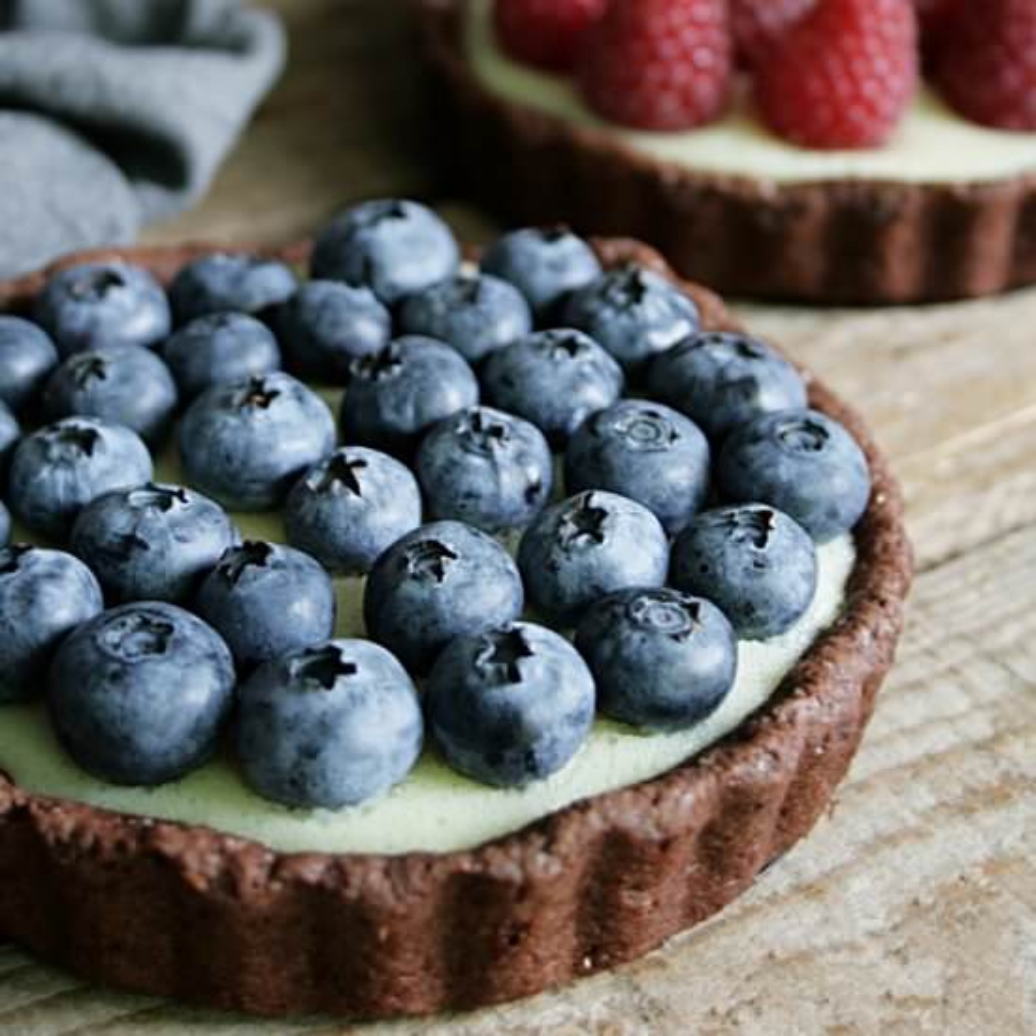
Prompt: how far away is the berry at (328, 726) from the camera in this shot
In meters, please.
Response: Roughly 0.234 meters.

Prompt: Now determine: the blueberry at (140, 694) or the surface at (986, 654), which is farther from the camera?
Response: The surface at (986, 654) is the farther one.

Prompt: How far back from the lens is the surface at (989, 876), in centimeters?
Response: About 26.7 centimeters from the camera.

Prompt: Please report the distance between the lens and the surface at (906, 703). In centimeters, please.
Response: It's about 28.8 centimeters away.

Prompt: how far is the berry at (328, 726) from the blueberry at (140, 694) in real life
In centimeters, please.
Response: Looks like 1.6 centimeters.

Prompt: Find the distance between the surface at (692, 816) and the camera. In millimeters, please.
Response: The camera is 242 millimeters from the surface at (692, 816).

